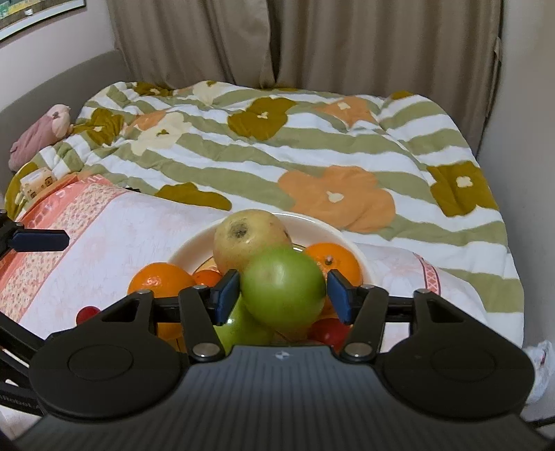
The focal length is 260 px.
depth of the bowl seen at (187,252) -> Approximately 24.6 centimetres.
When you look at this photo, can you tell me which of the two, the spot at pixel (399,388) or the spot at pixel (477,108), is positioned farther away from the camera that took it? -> The spot at pixel (477,108).
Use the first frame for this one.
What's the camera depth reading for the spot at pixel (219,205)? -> Approximately 60.1 centimetres.
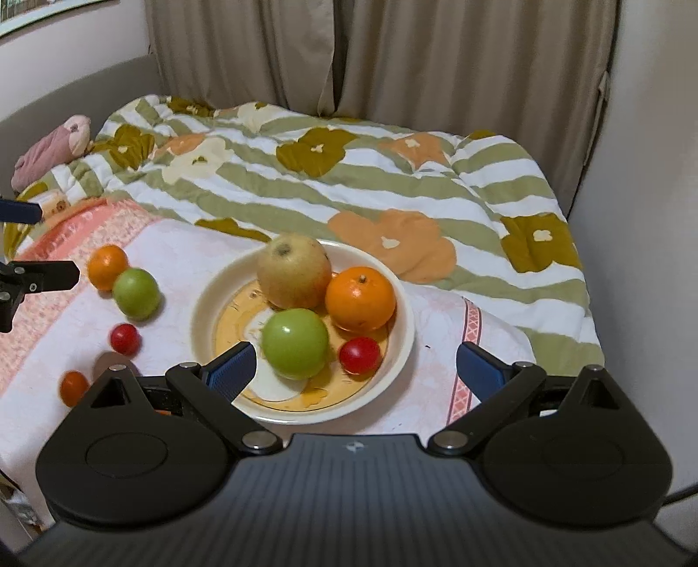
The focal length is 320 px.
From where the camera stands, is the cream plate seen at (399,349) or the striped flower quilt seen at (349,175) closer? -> The cream plate.
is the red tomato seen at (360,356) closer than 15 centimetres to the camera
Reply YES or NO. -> NO.
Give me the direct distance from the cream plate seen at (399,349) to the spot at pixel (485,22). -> Approximately 121.6 centimetres.
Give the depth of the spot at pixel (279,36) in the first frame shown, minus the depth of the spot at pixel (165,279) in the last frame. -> 63.5 centimetres.
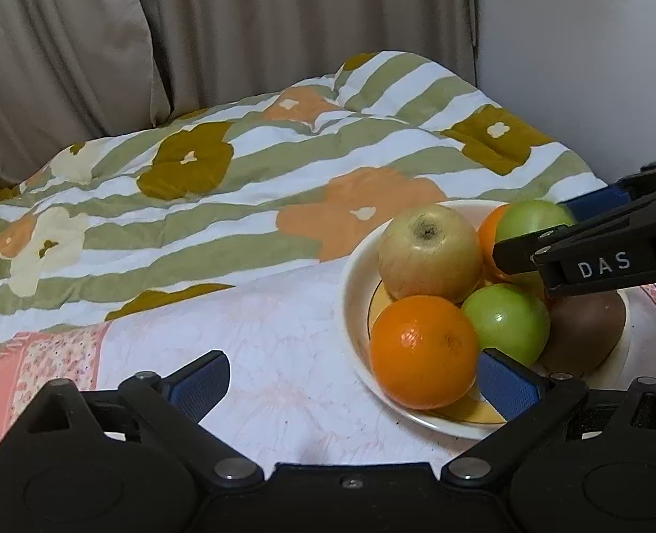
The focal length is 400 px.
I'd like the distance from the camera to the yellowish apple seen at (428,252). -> Approximately 24.2 centimetres.
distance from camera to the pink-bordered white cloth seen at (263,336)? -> Approximately 28.7 centimetres.
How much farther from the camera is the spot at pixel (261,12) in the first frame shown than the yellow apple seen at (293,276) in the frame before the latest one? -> 54.2 centimetres.
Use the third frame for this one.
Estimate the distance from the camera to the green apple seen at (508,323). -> Approximately 20.4 centimetres.
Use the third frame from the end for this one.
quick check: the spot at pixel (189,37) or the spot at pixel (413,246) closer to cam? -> The spot at pixel (413,246).
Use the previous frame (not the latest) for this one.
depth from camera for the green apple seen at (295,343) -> Approximately 23.5 centimetres.
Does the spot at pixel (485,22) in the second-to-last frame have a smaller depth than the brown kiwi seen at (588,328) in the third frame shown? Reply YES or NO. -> NO.
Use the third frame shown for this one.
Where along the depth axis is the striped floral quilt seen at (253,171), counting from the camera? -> Approximately 77.8 centimetres.
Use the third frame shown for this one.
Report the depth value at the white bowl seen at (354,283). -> Approximately 27.4 centimetres.
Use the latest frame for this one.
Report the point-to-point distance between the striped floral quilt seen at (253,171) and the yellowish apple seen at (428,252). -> Approximately 60.4 centimetres.
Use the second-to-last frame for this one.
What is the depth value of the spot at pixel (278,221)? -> Approximately 71.9 centimetres.
